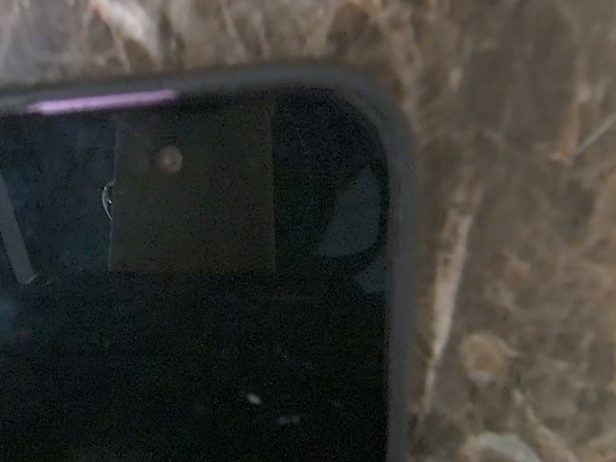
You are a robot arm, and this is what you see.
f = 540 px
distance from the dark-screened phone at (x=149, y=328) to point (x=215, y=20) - 4.2 centimeters.
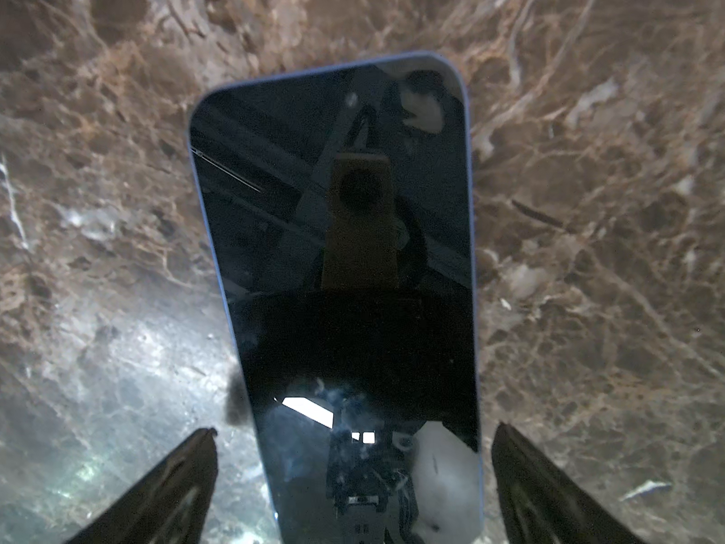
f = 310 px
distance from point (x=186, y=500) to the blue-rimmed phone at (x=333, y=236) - 7.7 centimeters.
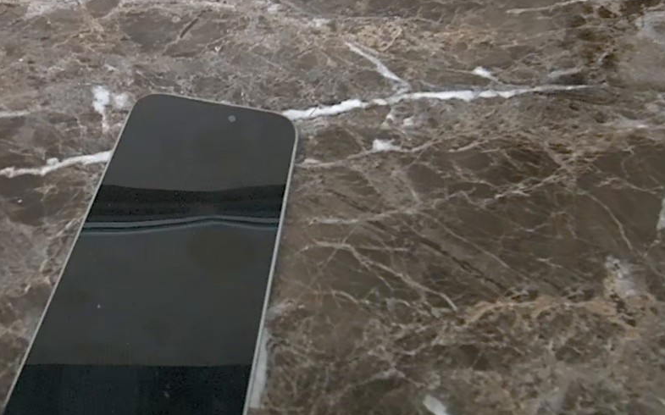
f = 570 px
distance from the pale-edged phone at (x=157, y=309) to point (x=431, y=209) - 11.3 centimeters.
